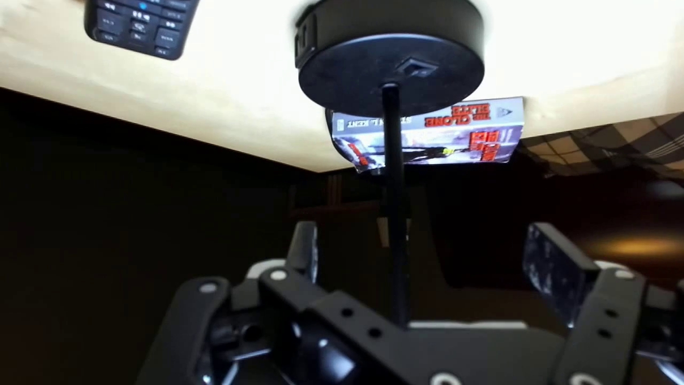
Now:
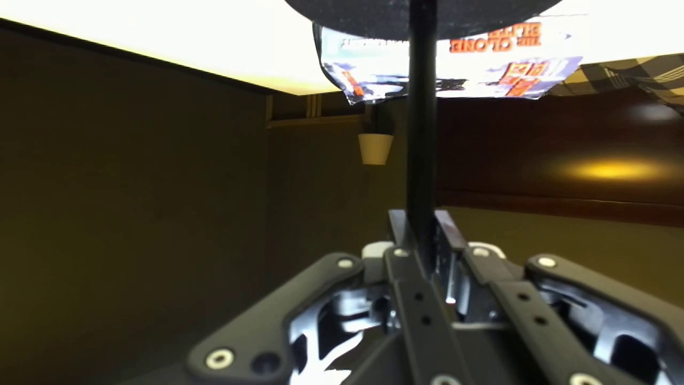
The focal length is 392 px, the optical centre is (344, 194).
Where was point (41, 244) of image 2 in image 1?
[69, 330]
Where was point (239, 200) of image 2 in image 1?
hidden
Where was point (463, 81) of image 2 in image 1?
[442, 149]
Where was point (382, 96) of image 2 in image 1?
[383, 165]
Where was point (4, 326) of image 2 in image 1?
out of view
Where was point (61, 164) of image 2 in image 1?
[97, 252]
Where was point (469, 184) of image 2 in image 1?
[489, 264]
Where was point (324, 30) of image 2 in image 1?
[333, 115]
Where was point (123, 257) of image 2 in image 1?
[144, 344]
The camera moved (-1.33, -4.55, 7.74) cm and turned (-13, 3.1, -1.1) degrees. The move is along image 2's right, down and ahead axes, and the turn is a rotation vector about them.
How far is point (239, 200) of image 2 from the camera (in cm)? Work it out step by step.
Same point in image 1: hidden, so can't triangulate
Estimated depth ≈ 312.7 cm
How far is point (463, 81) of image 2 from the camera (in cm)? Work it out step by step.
Same point in image 1: (442, 149)
Lens distortion: small
Corrected for the turn = (442, 149) rotated by (13, -3.1, 1.1) degrees = (426, 58)
Parallax in x = 426 - 463 = -37 px
Pixels from centre = 426 - 344 = 82 px
Depth = (focal length * move right - pixels from centre * move ahead) / parallax = (392 * (-1.33) - 82 * 7.74) / (-37) = (-521.36 - 634.68) / (-37) = -1156.04 / (-37) = 31.2 cm
